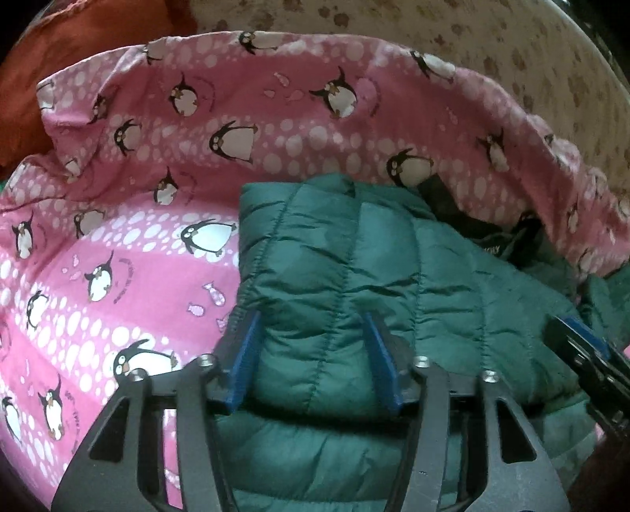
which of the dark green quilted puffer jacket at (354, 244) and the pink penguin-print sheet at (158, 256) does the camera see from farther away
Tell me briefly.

I think the pink penguin-print sheet.

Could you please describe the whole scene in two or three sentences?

A green quilted jacket lies on a pink cloth printed with penguins and pale spots. Dark gripper fingers reach in from the bottom of the view, and more dark gripper parts show at the right edge. Behind the pink cloth are an orange-brown fabric and a beige patterned fabric.

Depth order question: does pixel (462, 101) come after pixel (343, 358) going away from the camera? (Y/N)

Y

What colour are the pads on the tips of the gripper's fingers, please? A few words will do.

Blue

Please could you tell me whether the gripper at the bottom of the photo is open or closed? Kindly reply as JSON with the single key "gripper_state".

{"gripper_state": "open"}

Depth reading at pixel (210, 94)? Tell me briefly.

It's 20.9cm away.

